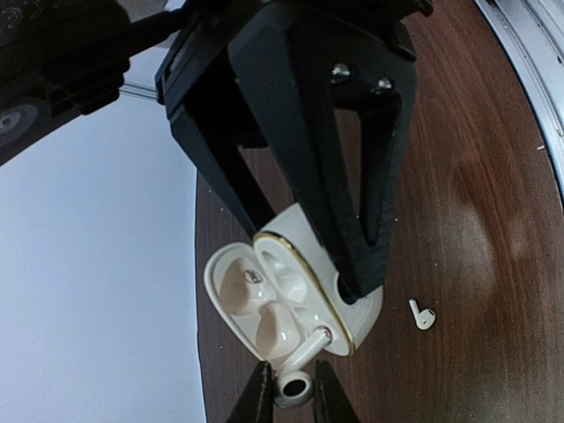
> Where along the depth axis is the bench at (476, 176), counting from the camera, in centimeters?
21.7 cm
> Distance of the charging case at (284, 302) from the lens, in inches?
3.8 in
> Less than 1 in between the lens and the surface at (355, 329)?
no
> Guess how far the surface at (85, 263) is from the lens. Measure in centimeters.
56.0 cm
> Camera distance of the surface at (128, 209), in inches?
25.6 in
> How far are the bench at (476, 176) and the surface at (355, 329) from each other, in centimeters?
20.2 cm
